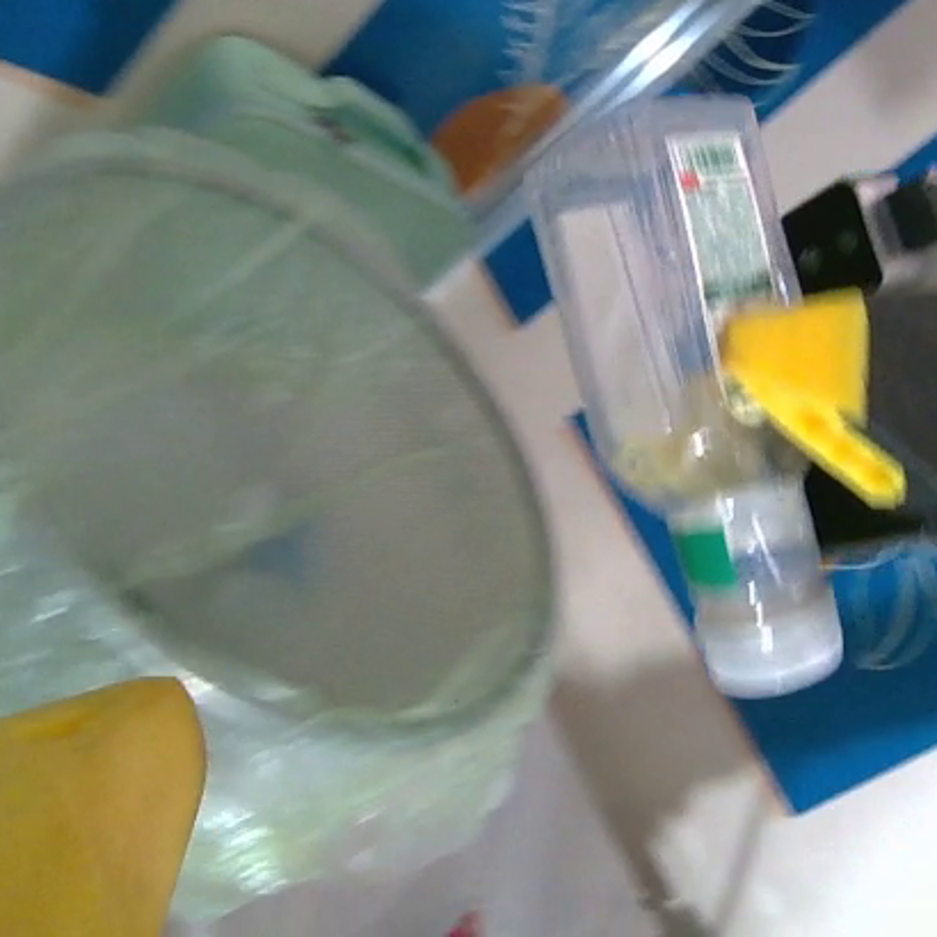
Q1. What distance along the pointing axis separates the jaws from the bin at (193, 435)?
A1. Approx. 0.354 m

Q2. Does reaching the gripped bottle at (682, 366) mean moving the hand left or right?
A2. Right

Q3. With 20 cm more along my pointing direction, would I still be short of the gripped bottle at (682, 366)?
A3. Nope

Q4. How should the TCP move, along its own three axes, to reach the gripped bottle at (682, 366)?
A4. Right by 0.025 m, down by 0.029 m, forward by 0.153 m

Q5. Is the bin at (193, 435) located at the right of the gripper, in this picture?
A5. Nope

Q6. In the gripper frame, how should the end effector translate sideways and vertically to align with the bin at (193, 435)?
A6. Left by 0.213 m, down by 0.161 m

